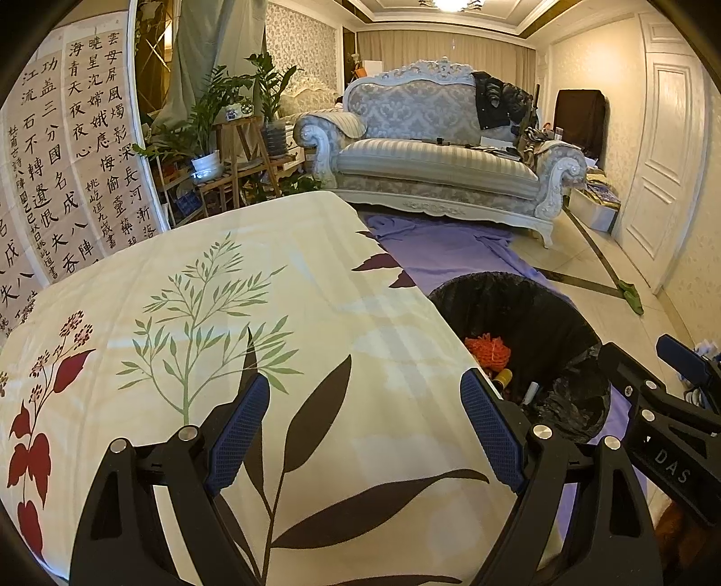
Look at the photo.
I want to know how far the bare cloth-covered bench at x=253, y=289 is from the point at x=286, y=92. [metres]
3.482 metres

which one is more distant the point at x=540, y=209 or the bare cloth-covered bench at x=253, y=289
The point at x=540, y=209

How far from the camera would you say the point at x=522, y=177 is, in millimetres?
1300 millimetres

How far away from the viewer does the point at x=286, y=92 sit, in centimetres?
251.4 centimetres

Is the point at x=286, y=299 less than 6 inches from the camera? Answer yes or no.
No

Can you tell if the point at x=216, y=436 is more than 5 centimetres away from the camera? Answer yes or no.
Yes

